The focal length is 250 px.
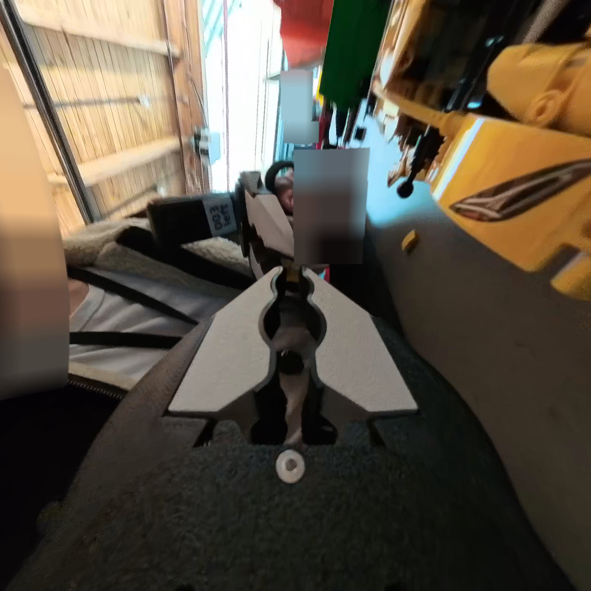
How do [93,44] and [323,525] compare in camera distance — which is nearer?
[323,525]

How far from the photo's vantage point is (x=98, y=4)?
9.329 feet

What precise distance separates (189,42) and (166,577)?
607.4 centimetres

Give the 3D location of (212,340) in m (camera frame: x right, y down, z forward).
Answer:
(-0.028, 0.016, 0.085)

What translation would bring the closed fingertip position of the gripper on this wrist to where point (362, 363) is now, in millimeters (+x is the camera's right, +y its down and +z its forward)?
(21, 36, -76)

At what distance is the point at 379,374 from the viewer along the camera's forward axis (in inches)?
2.88

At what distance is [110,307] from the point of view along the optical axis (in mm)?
271

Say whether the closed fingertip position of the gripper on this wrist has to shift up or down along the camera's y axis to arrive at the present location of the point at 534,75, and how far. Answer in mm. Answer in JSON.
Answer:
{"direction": "up", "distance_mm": 37}

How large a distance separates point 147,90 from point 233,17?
2.286 metres

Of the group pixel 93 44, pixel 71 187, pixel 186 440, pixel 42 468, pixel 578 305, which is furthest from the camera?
pixel 93 44

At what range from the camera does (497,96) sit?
6.8cm

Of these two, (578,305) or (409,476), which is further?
(578,305)

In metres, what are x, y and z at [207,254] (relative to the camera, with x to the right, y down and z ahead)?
(-0.114, -0.054, 0.322)

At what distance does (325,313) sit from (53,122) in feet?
10.934

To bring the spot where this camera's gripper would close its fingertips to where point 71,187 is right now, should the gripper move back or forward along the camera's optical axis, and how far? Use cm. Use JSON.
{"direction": "forward", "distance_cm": 239.7}

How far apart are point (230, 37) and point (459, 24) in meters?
6.639

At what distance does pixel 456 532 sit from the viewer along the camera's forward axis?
0.136 ft

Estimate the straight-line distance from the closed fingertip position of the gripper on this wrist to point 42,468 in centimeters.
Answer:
22.3

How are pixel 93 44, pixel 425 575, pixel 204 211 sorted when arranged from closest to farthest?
pixel 425 575 < pixel 204 211 < pixel 93 44

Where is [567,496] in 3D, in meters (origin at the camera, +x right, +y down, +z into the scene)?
(0.080, 0.059, 0.073)

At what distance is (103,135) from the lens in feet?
10.522

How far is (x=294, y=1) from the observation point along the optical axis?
0.782 meters

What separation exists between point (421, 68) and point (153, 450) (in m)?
0.185

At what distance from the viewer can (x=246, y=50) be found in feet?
15.591

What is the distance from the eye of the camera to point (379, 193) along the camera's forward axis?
31.1 cm

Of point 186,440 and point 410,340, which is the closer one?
point 186,440
